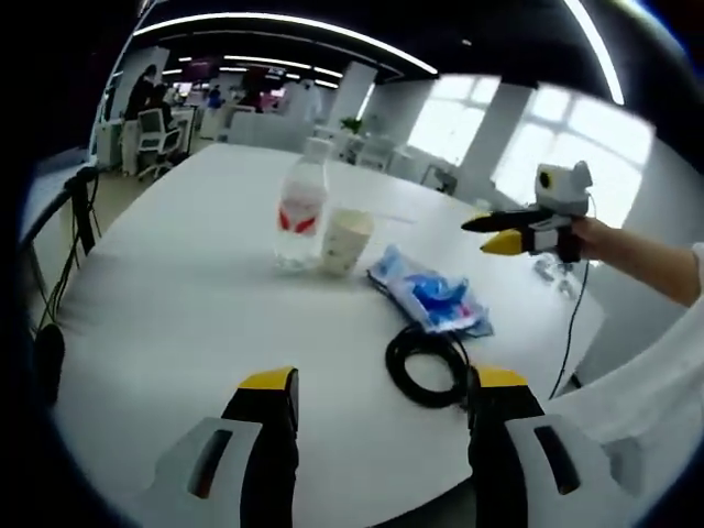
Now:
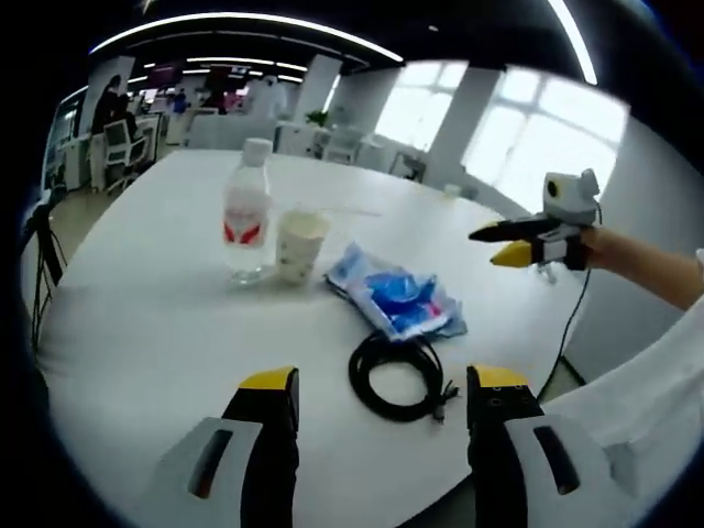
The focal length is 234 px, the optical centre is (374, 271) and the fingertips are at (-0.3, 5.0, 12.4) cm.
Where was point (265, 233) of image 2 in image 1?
[318, 225]
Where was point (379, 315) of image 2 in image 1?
[418, 308]
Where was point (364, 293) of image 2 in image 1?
[405, 287]
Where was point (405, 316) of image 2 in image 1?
[439, 312]
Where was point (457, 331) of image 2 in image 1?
[484, 332]
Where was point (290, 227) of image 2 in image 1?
[341, 222]
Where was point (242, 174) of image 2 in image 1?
[302, 169]
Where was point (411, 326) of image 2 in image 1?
[445, 322]
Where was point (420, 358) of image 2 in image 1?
[450, 352]
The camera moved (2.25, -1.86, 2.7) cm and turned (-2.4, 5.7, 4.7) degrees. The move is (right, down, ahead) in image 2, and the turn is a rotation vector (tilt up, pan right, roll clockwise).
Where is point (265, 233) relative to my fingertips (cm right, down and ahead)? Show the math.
In image 1: (318, 225)
Lens distortion: too large to triangulate
Estimated depth ≈ 25.0 cm
Right of the camera ≈ -12.8 cm
Down from the camera ≈ -4.4 cm
Offset = (right, down, depth) - fingertips = (-12.8, -4.4, 25.0) - (-0.3, 5.0, 12.4) = (-12.5, -9.4, 12.6) cm
Would the fingertips close on that exact spot? no
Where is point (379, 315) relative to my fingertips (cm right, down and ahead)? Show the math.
In image 1: (418, 308)
Lens distortion: small
With the camera's turn undone = (418, 308) rotated by (2.4, -5.7, -4.7) degrees = (397, 295)
Disparity in y = 295 - 315 = -20 px
Pixels from centre = 295 - 271 = 24 px
Depth = (focal length × move down - pixels from centre × move ahead) / disparity = (234 × (-1.86) - 24 × 2.7) / (-20) = (-435.24 - 64.8) / (-20) = -500.04 / (-20) = 25.0 cm
Right of the camera = (x - centre x) × depth / focal length = (379 - 374) × 25.0 / 234 = 0.5 cm
Down from the camera = (y - centre y) × depth / focal length = (315 - 271) × 25.0 / 234 = 4.7 cm
Offset = (right, down, depth) - fingertips = (0.5, 4.7, 25.0) - (-0.3, 5.0, 12.4) = (0.8, -0.3, 12.6) cm
Would the fingertips close on that exact spot? no
